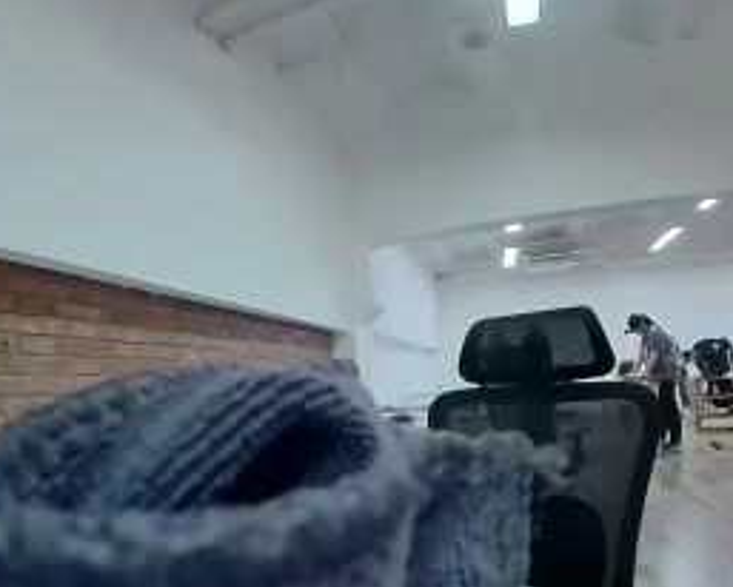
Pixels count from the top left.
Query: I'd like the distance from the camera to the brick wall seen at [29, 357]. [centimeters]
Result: The brick wall seen at [29, 357] sits about 98.2 centimeters away.
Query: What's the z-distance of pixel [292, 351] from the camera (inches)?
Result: Around 104.4 inches.
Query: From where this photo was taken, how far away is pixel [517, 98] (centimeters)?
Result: Close to 326.6 centimeters.
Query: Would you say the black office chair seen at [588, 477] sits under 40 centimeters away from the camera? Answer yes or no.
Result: No
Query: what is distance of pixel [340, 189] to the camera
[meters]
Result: About 3.532 meters.
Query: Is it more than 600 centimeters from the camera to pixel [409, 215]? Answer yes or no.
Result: No
